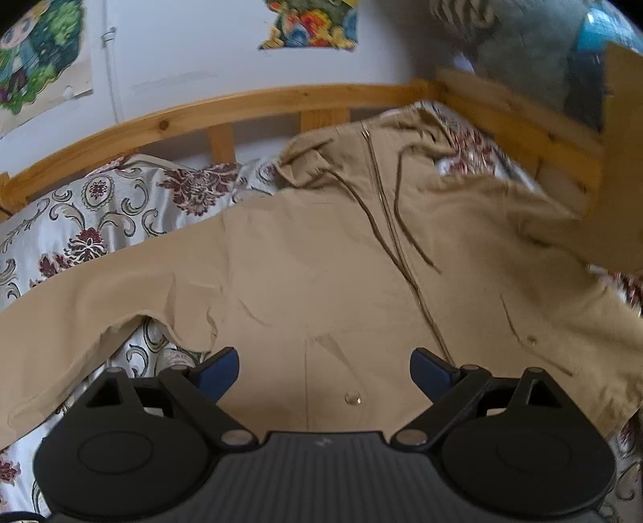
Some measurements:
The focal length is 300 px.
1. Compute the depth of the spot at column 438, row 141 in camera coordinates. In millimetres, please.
474 millimetres.
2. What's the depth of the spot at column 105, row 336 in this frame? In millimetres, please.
244 millimetres.
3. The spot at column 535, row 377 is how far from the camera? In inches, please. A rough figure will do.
3 inches.
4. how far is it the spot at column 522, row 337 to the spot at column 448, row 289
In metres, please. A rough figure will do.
0.13 metres.
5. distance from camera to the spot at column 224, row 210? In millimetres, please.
446 millimetres.
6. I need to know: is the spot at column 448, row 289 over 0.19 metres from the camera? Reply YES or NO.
YES.
